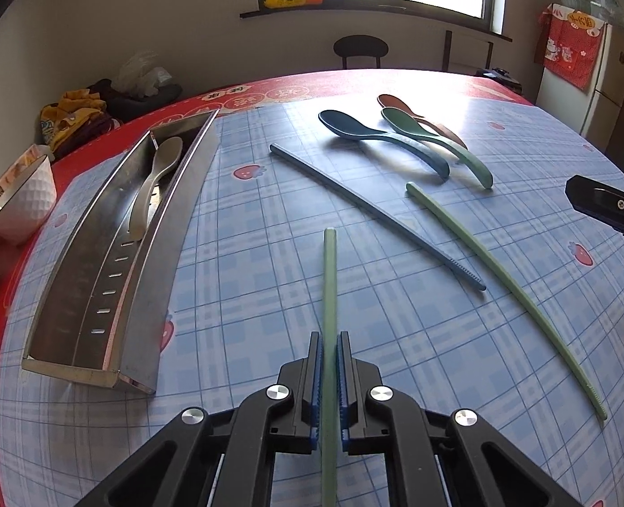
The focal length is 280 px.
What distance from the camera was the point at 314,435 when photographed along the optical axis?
6.4 centimetres

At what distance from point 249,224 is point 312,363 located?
12.2 centimetres

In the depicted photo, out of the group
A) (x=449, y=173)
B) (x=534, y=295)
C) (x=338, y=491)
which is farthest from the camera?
(x=449, y=173)

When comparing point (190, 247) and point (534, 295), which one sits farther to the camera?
point (190, 247)

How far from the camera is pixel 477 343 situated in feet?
0.392

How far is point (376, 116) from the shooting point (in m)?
0.309

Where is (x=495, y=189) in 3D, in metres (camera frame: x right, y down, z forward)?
(0.162, -0.060, 0.203)

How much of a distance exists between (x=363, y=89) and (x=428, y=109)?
0.122 meters

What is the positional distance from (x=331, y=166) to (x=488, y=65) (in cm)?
174.1

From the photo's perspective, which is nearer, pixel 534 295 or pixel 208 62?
pixel 534 295

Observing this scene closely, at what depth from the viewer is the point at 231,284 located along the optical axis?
158 mm

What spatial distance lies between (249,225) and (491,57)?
1.861 metres

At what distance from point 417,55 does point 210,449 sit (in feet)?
5.257

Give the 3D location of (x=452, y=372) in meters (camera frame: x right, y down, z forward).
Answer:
(0.068, 0.057, 0.112)

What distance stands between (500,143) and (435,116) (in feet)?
0.314

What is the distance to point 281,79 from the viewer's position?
0.484 metres

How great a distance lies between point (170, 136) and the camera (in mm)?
273

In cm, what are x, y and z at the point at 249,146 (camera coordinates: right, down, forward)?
(-6.8, -11.5, 27.5)

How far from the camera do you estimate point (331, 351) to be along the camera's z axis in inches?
4.91

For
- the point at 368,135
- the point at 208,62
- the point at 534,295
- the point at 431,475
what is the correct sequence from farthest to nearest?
1. the point at 208,62
2. the point at 368,135
3. the point at 534,295
4. the point at 431,475

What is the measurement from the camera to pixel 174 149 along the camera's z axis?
257 mm

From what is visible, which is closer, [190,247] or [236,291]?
[236,291]

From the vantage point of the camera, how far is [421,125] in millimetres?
266
